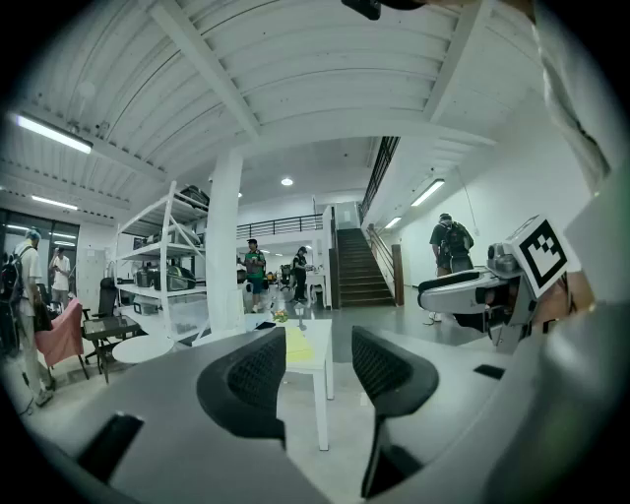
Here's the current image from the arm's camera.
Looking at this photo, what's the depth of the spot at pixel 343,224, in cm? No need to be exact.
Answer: roughly 738 centimeters
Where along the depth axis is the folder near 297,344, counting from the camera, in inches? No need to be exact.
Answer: roughly 27 inches
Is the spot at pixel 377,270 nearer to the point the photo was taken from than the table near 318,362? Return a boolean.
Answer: false
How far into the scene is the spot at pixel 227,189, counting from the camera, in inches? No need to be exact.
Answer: roughly 56 inches
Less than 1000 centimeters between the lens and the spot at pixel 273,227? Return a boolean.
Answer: true
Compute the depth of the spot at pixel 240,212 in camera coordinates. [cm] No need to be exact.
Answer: roughly 796 centimeters
